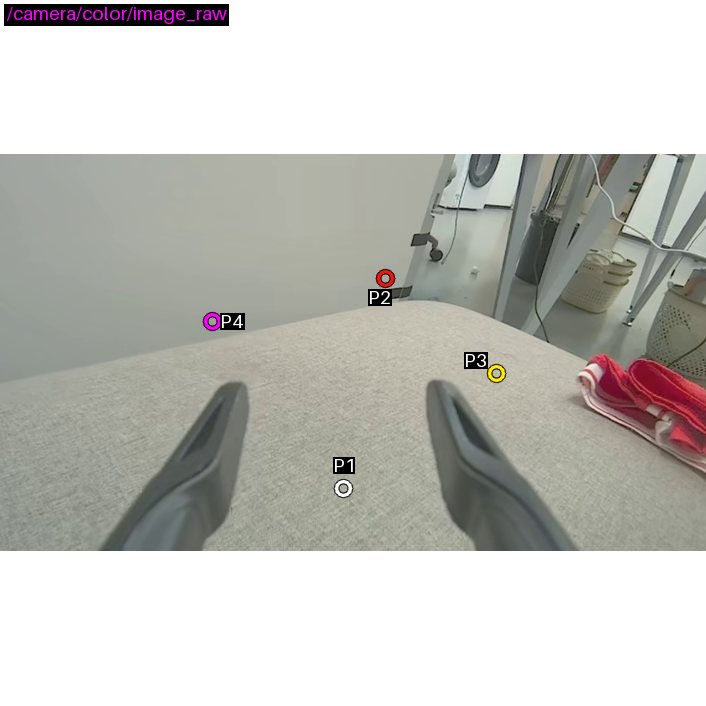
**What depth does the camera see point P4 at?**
about 55.4cm

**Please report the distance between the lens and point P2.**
about 74.5cm

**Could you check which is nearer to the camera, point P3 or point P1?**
point P1

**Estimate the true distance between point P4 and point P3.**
about 34.3cm

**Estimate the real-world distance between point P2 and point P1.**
about 56.5cm

